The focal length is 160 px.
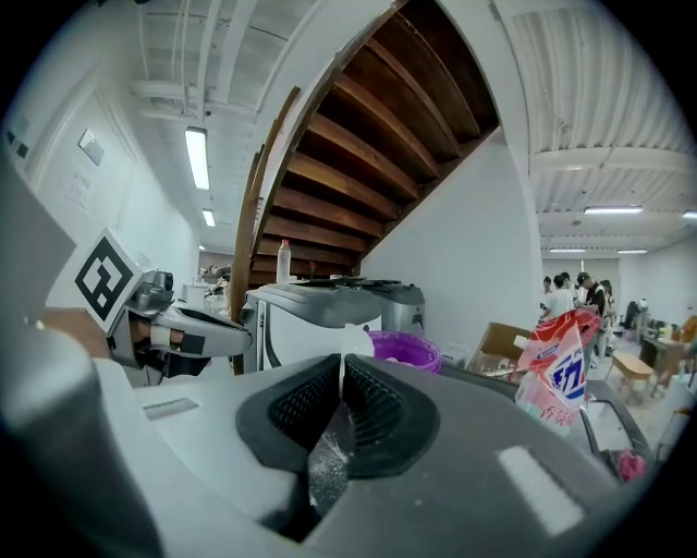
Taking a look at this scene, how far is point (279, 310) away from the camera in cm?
56.9

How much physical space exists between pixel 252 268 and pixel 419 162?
176.0 centimetres

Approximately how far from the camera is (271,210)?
1.167 meters

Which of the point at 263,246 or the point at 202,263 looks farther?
the point at 202,263

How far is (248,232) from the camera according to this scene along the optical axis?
134.2 cm

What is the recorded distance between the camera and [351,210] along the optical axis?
4.766ft

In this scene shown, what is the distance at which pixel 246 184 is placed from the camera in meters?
1.314

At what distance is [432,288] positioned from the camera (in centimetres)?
135.1

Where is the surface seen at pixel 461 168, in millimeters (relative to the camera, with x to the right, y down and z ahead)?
(1005, -919, 1117)

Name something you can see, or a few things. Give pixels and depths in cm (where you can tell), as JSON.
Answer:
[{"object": "tub", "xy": [405, 352], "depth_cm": 33.2}, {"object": "spoon", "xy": [356, 341]}]

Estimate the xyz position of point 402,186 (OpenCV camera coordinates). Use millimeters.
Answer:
(469, -720, 1234)

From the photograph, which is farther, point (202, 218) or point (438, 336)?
point (202, 218)

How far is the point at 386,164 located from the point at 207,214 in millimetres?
3471

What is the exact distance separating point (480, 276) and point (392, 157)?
114.0 centimetres

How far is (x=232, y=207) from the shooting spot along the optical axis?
9.810 ft

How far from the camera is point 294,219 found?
4.410 ft

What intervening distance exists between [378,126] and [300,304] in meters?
1.112

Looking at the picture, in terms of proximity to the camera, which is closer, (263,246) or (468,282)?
(468,282)
